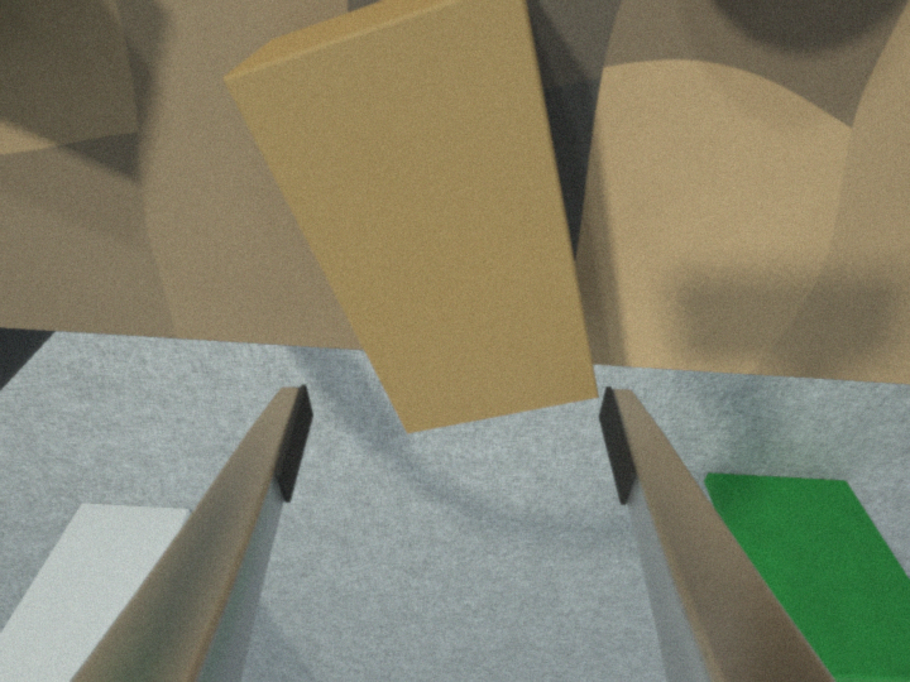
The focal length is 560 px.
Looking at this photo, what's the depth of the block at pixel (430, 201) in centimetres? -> 9.5 centimetres
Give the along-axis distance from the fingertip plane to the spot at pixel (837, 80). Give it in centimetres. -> 2.3 centimetres
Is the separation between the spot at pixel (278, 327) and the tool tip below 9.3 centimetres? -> yes
